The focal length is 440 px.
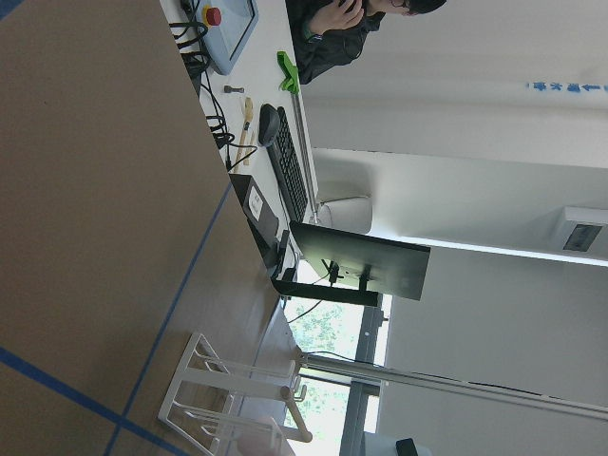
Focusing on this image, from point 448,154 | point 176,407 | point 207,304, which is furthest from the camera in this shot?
point 448,154

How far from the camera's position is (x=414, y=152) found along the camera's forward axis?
2.263 meters

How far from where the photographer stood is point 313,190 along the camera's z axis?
166.7 centimetres

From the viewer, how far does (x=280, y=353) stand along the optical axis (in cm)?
116.1

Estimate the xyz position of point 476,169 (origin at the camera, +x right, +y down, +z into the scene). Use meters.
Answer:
(0.871, -0.309, 2.238)

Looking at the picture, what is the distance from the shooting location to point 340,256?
109.8 centimetres

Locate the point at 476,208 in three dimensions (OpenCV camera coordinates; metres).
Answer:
(0.962, -0.123, 2.471)

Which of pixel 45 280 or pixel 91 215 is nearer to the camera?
pixel 45 280

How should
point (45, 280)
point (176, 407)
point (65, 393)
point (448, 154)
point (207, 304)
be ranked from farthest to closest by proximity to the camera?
point (448, 154), point (207, 304), point (176, 407), point (65, 393), point (45, 280)

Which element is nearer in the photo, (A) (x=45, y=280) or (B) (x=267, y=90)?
(A) (x=45, y=280)

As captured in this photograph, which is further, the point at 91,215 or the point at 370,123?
the point at 370,123

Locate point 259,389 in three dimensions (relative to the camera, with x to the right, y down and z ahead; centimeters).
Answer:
(-6.2, 22.2, 61.4)

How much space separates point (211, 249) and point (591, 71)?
2.477 metres

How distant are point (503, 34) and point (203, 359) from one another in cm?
238.5

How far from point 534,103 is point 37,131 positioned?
238.4cm

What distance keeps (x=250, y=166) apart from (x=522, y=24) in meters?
1.953

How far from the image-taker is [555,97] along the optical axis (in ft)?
7.095

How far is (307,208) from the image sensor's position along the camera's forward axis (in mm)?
1643

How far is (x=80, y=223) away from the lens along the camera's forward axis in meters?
0.436

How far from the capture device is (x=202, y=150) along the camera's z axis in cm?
65.1

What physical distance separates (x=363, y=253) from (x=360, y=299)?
0.193 m

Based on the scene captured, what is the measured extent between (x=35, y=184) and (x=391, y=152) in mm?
2059

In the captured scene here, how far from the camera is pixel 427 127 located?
7.666 ft
